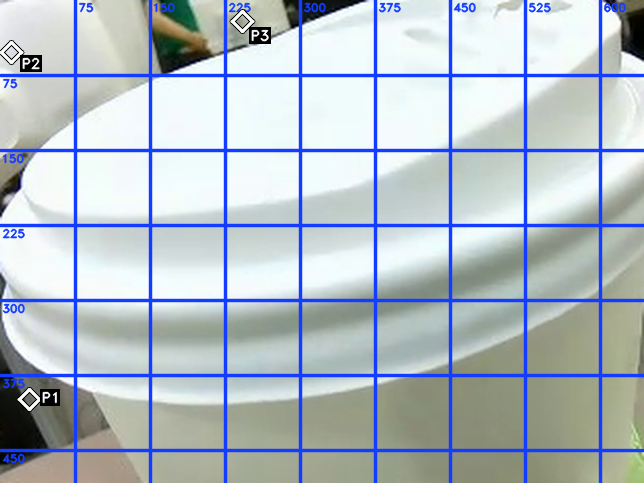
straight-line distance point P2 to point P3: 4.44 metres
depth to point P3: 4.72 metres
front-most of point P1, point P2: point P2
